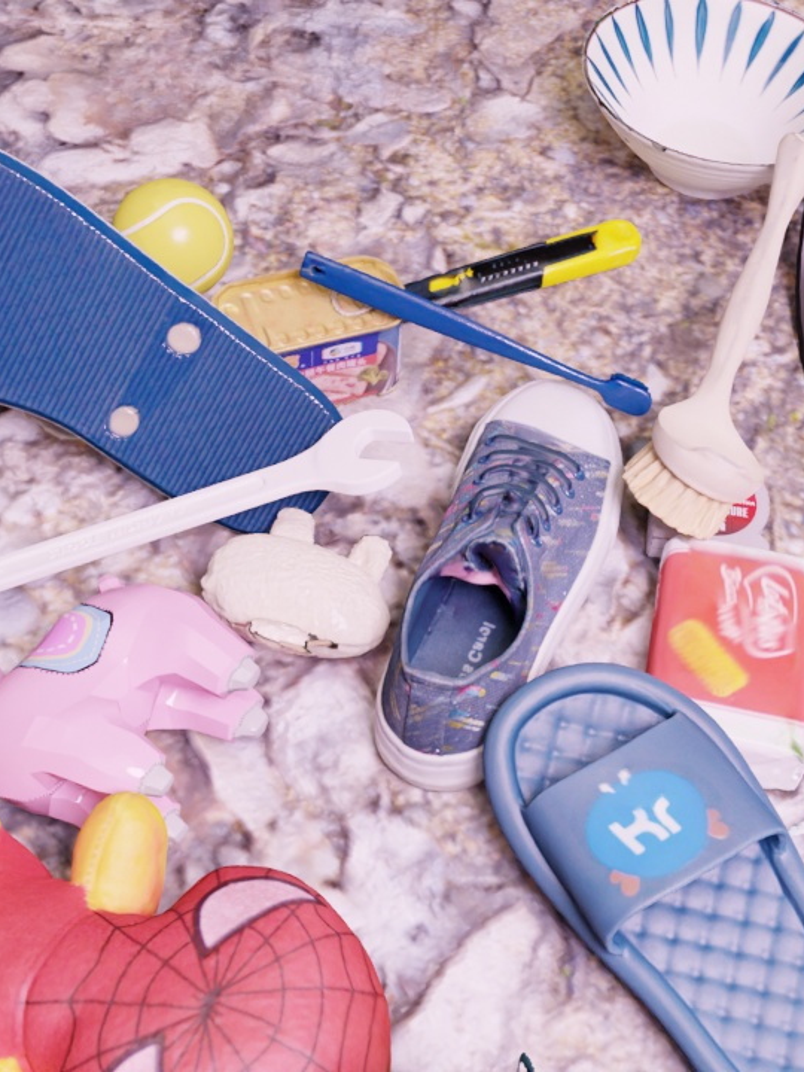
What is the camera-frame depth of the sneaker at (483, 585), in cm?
64.2
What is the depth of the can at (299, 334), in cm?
71.8
